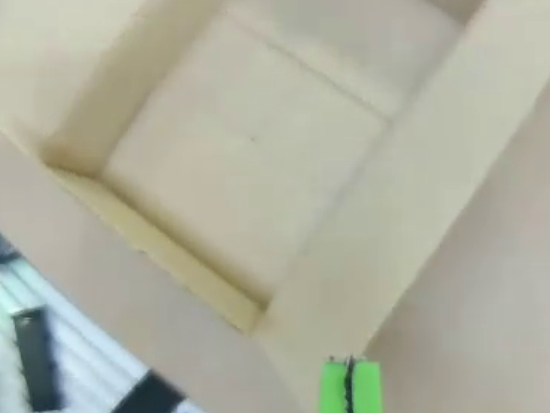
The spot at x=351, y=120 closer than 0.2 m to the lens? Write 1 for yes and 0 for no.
0

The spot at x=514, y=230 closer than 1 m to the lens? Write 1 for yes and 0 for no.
1

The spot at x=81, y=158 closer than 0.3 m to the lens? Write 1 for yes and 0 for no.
0

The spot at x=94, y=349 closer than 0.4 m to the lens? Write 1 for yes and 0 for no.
0

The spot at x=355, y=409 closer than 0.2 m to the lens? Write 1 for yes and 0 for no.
1

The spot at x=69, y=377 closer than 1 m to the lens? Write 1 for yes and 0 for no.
1

